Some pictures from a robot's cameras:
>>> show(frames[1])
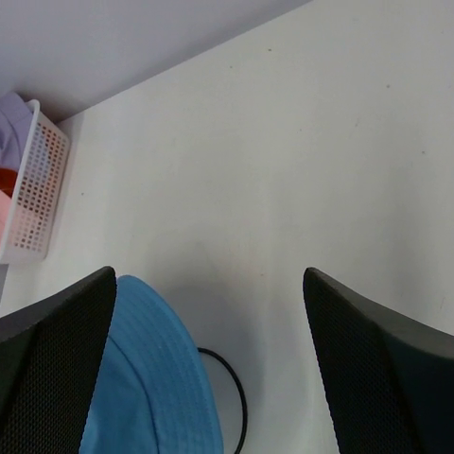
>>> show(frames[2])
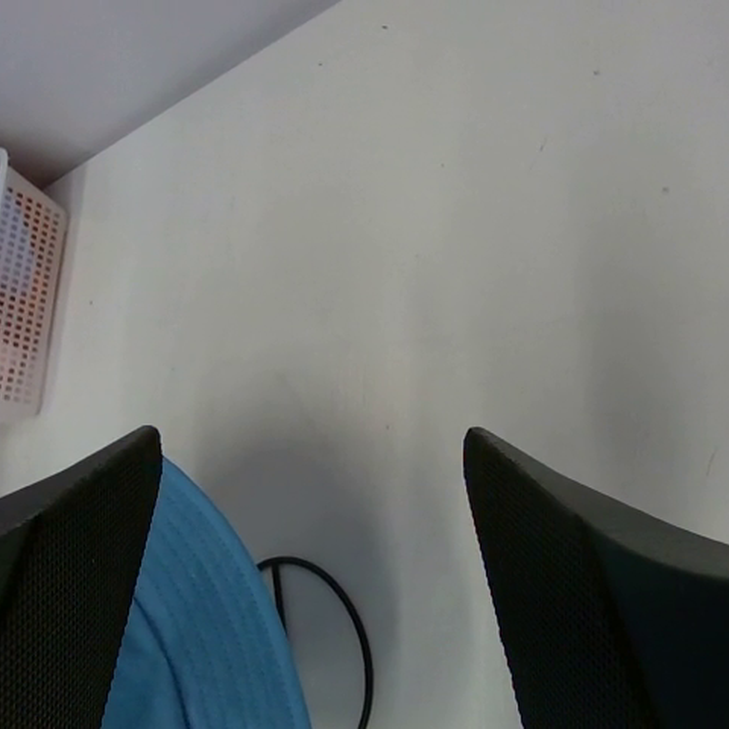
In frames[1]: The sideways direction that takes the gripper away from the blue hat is right.
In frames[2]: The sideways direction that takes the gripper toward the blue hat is left.
